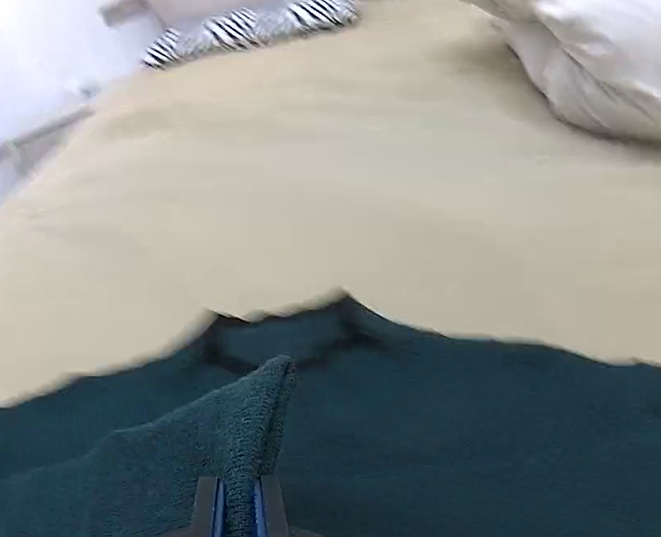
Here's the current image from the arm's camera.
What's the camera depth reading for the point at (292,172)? Around 51.3 cm.
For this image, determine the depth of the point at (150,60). Around 131.0 cm.
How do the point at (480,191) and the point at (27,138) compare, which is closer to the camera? The point at (480,191).
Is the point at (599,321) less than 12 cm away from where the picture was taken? Nope.
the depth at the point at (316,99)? Around 71.2 cm.
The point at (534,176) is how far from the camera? Around 42.8 cm.
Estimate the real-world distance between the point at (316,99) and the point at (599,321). Around 54.5 cm.
